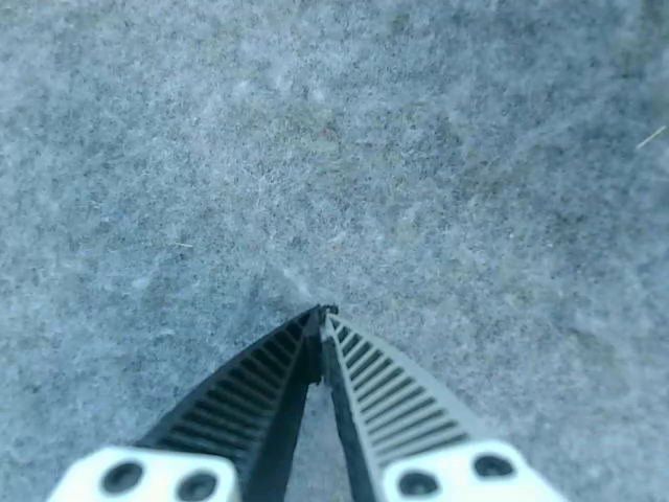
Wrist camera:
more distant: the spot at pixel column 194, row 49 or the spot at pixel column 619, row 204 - the spot at pixel column 194, row 49
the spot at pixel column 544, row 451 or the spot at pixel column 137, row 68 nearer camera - the spot at pixel column 544, row 451
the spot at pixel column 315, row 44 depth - 14 cm
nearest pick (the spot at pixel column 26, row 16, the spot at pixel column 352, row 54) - the spot at pixel column 352, row 54
